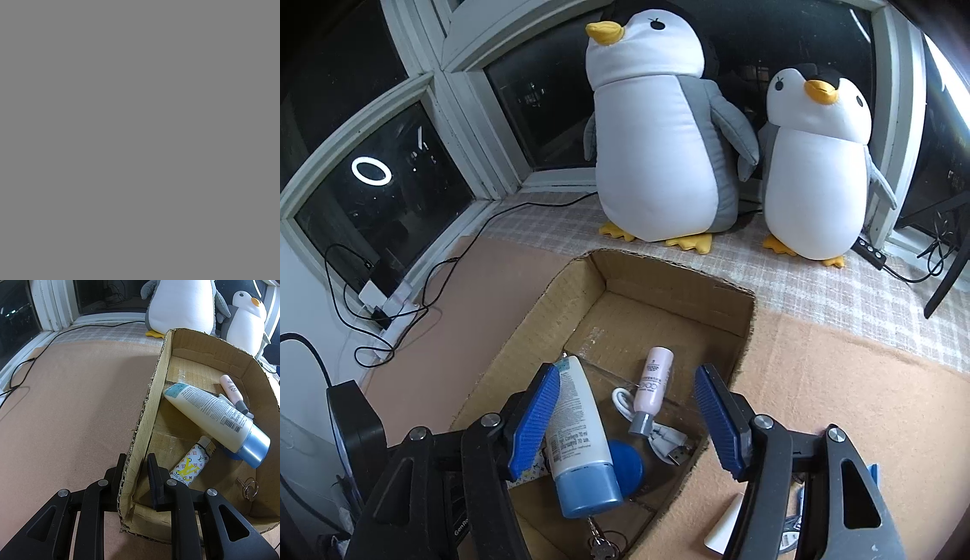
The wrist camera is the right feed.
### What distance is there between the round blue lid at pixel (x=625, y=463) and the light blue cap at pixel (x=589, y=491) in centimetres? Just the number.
3.9

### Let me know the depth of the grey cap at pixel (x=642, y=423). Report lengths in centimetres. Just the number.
17.1

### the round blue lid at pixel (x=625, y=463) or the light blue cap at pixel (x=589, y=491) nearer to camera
light blue cap

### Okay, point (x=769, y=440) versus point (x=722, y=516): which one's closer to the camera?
point (x=769, y=440)

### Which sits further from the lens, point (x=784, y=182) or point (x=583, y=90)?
point (x=583, y=90)

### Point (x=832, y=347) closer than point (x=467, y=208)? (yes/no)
Yes

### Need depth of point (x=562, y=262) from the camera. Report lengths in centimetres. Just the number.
34.2

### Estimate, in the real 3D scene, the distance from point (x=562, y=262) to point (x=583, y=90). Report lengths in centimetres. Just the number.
28.8

